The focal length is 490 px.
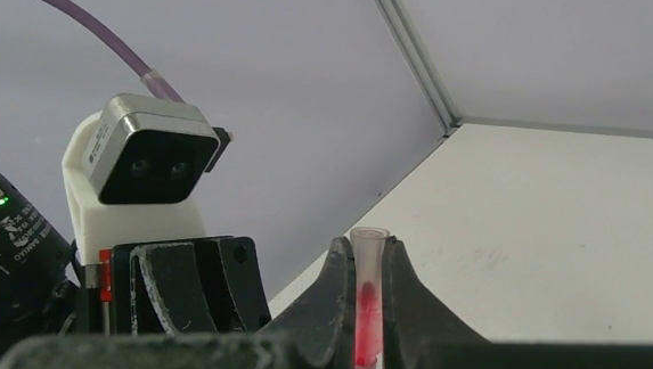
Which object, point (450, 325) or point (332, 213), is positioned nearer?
point (450, 325)

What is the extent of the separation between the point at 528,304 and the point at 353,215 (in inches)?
17.57

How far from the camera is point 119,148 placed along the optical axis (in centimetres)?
19.5

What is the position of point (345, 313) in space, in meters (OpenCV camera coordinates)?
(0.004, 0.024, 0.089)

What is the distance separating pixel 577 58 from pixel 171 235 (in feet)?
1.797

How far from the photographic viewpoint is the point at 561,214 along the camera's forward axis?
518 millimetres

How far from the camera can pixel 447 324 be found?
0.082 meters

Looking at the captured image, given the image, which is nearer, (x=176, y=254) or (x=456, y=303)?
(x=176, y=254)

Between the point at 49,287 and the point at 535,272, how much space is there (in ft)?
1.363

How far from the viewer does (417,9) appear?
76.5 cm

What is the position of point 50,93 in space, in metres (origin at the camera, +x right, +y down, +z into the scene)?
(-0.333, -0.110, 0.634)

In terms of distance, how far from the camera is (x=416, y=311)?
0.292 ft

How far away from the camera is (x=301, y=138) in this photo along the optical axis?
795mm

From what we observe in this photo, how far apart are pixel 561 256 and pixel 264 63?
1.617ft

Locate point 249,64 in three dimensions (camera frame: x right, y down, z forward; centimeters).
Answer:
(-11.0, -17.5, 73.4)

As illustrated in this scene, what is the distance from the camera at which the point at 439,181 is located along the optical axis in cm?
71.4

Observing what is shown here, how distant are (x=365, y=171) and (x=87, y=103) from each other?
43.2 centimetres

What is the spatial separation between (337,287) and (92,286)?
0.429ft

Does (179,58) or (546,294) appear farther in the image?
(179,58)

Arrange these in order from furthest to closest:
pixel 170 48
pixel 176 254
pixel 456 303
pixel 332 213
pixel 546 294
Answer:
pixel 332 213 > pixel 170 48 > pixel 456 303 > pixel 546 294 > pixel 176 254

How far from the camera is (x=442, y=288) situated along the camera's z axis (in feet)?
1.750

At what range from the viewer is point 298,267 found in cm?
83.8

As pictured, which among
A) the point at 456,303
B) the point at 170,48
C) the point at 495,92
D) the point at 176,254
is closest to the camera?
the point at 176,254
